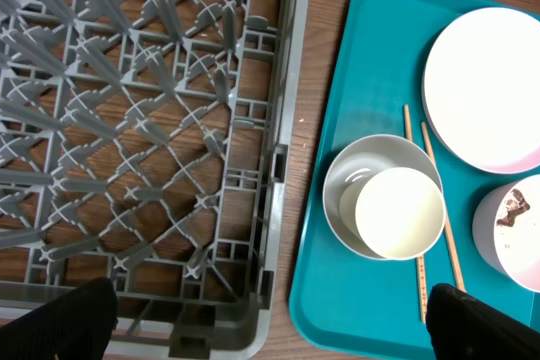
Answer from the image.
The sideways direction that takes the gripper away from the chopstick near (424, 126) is left.
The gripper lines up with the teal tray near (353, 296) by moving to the right.
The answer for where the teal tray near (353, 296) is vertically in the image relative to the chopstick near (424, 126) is down.
